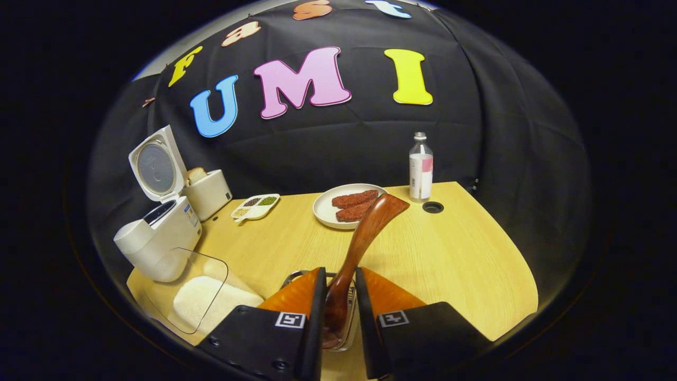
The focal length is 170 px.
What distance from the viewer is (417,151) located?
1.145ft

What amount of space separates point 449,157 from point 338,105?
477mm

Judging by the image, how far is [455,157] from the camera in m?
0.55

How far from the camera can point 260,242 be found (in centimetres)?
35.8

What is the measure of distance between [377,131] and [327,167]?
24.0cm

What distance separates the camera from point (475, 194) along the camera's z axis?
59.6 cm

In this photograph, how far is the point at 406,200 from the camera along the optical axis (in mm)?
424

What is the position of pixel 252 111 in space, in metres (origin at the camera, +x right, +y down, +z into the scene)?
(-0.351, -0.372, 0.533)

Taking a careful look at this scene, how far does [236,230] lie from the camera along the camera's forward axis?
417mm

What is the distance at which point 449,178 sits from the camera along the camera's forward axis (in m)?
0.60

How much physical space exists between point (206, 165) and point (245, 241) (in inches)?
24.47

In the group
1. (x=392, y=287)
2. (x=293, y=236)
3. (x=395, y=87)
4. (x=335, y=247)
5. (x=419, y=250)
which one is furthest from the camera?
(x=395, y=87)

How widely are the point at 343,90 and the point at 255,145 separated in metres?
0.42

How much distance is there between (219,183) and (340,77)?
0.67 meters

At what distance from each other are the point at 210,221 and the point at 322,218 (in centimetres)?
46.0

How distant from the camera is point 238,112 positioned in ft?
1.75

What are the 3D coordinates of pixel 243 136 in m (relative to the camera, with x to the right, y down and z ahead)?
(-0.405, -0.271, 0.585)

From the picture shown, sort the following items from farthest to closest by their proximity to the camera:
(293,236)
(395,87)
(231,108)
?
1. (231,108)
2. (395,87)
3. (293,236)

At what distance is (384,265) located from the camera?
0.25 metres

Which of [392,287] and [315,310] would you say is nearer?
[315,310]

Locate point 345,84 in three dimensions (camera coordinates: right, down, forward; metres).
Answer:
(0.017, -0.428, 0.473)

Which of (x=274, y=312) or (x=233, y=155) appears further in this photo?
(x=233, y=155)

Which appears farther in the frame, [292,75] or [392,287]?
[292,75]
